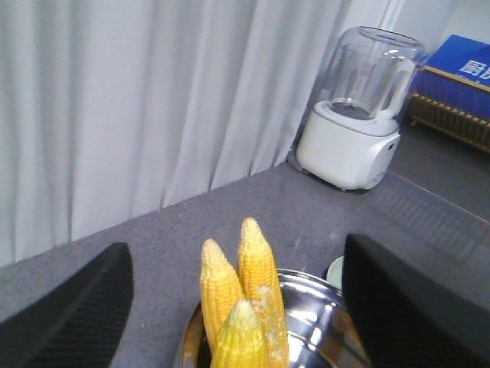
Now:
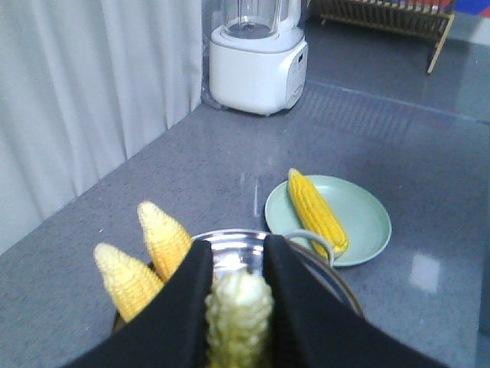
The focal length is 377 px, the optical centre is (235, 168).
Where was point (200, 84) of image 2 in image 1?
[290, 145]
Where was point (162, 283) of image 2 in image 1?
[244, 295]
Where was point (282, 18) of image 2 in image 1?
[382, 108]
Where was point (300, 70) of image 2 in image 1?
[387, 157]
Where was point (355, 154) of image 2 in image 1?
[424, 251]
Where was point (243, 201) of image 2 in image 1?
[306, 259]
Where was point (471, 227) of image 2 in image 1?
out of view
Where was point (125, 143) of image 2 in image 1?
[214, 175]
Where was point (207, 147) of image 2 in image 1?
[281, 201]
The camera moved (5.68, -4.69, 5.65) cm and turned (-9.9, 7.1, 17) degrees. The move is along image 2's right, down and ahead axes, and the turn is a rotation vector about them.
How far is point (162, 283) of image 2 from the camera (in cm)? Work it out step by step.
Same point in image 1: (244, 295)
Lens distortion: small
With the camera's turn undone = (244, 295) rotated by (9.9, -7.1, -17) degrees = (224, 226)
Disparity in x = 224 - 162 = 62 px
Pixels from centre = 224 - 235 = -11 px
Depth = (focal length * move right - pixels from centre * move ahead) / disparity = (377 * 5.68 - (-11) * 5.65) / 62 = (2141.36 - (-62.15)) / 62 = 2203.51 / 62 = 35.5 cm
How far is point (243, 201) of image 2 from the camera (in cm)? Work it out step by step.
Same point in image 1: (306, 259)
Lens distortion: small
With the camera's turn undone = (306, 259) rotated by (9.9, -7.1, -17) degrees = (271, 175)
Disparity in x = 271 - 243 = 28 px
Pixels from centre = 271 - 235 = 36 px
Depth = (focal length * move right - pixels from centre * move ahead) / disparity = (377 * 5.68 - 36 * 5.65) / 28 = (2141.36 - 203.4) / 28 = 1937.96 / 28 = 69.2 cm
